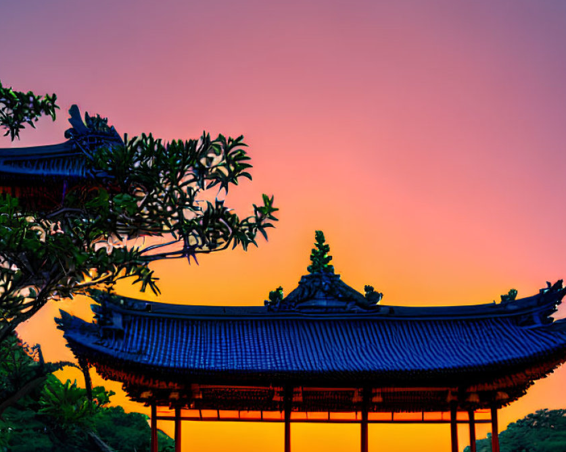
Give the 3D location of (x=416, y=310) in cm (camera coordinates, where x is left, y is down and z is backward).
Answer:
(-327, 206, -1589)

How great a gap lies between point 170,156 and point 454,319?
834 centimetres

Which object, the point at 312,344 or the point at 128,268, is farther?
the point at 312,344

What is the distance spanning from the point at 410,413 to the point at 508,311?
3.50m

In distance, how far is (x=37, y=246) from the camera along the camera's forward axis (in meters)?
11.0

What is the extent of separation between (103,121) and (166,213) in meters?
10.6

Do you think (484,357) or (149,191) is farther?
(484,357)

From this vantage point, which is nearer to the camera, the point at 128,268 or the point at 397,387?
the point at 128,268

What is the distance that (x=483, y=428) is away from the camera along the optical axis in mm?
14824

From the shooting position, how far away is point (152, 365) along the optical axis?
509 inches

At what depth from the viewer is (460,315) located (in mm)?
15870

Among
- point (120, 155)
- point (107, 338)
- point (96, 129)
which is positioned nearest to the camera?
point (120, 155)

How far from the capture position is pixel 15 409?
80.2ft

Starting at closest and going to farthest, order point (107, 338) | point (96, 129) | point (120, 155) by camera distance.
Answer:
point (120, 155), point (107, 338), point (96, 129)

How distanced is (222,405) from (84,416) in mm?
11668

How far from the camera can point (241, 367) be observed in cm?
1342

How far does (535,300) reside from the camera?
1528 cm

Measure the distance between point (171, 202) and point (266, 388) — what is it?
15.9ft

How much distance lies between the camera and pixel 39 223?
39.3ft

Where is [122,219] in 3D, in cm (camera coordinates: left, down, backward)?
(295, -12, -1167)

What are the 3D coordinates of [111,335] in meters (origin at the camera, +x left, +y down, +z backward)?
(3.68, 2.35, -13.71)

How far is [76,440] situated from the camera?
2467 centimetres

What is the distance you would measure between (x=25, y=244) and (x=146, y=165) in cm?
249
